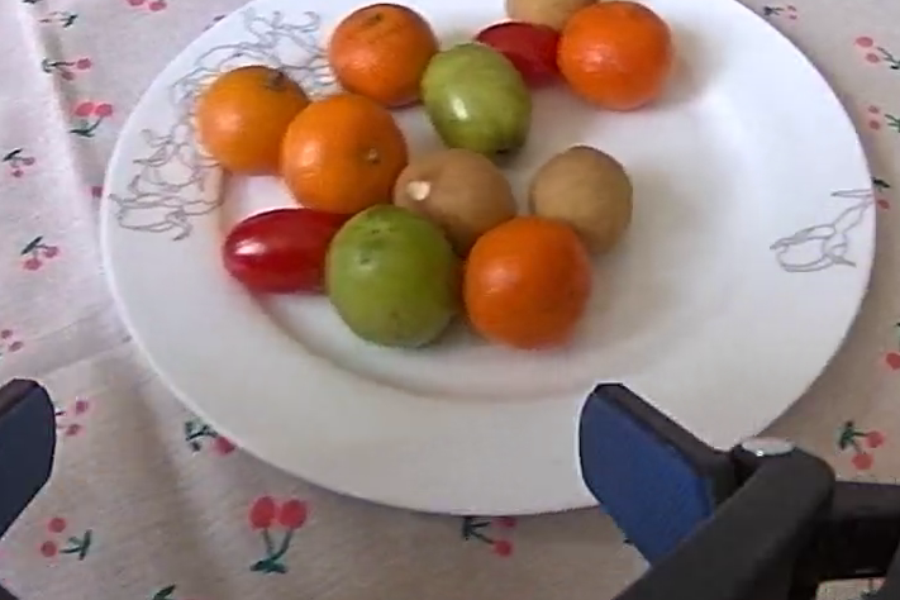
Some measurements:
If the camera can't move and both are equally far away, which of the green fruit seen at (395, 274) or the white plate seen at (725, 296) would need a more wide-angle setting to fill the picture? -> The white plate
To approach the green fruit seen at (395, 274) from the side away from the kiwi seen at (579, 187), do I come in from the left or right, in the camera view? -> Left
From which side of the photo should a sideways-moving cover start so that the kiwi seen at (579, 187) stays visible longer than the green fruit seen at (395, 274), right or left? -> Left
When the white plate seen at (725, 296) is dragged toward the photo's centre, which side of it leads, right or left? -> Left
